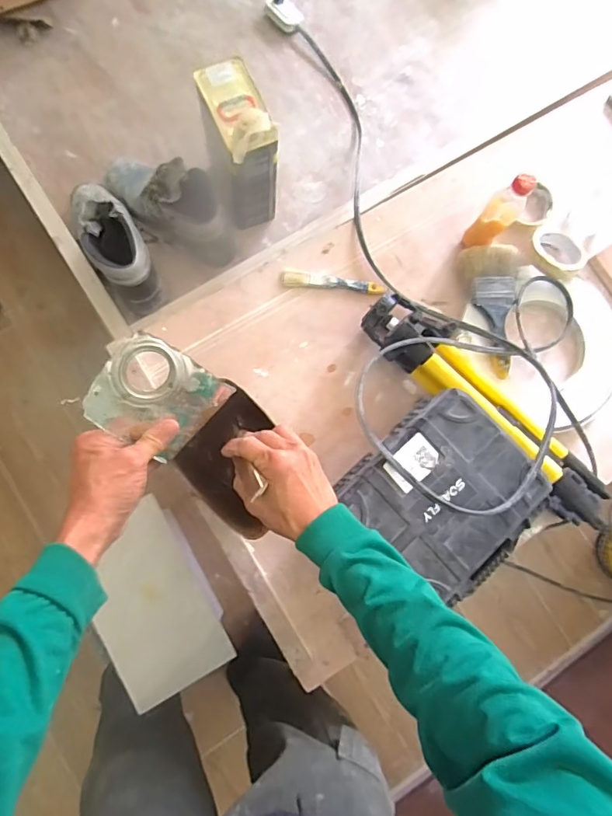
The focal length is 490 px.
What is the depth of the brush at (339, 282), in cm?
82.1
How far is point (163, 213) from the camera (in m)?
0.89
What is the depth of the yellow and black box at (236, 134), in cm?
90.5
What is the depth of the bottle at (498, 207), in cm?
75.8
